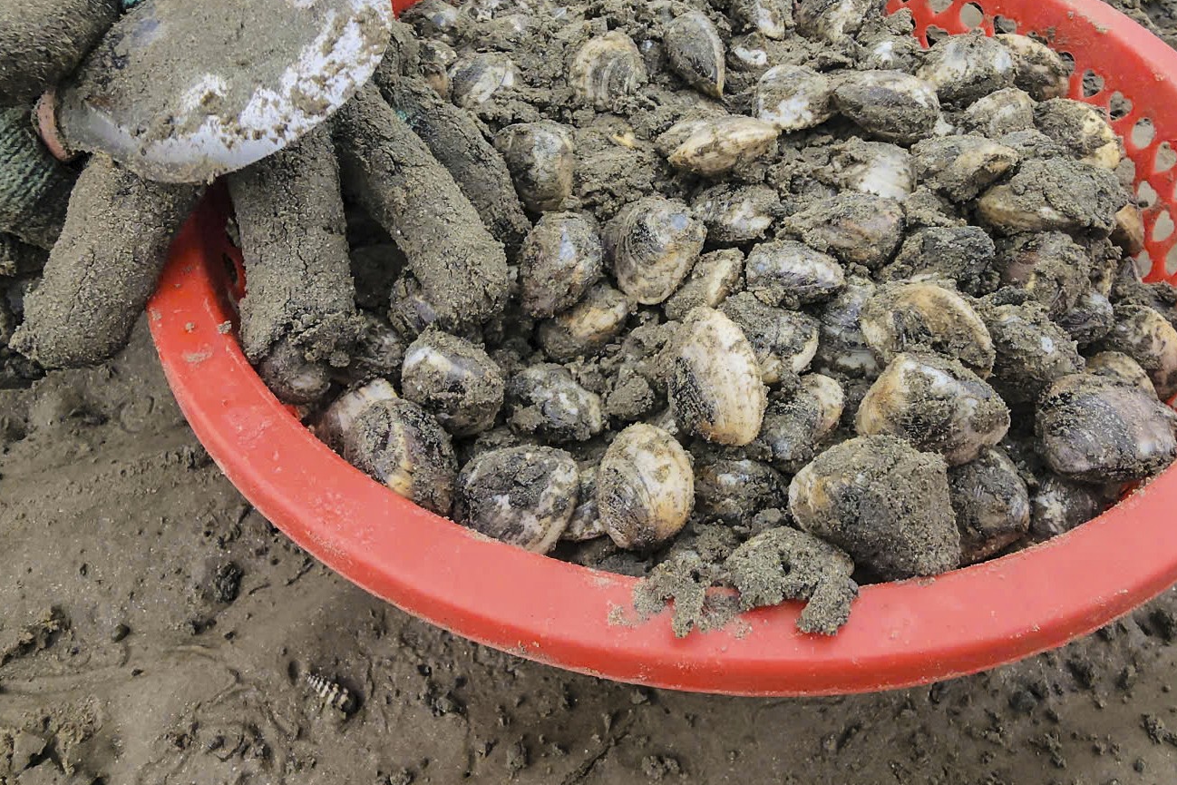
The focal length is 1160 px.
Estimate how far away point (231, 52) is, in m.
0.325
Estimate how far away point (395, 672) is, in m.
0.390
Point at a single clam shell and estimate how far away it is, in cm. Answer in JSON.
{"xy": [880, 506], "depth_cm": 31.5}
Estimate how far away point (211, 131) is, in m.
0.322
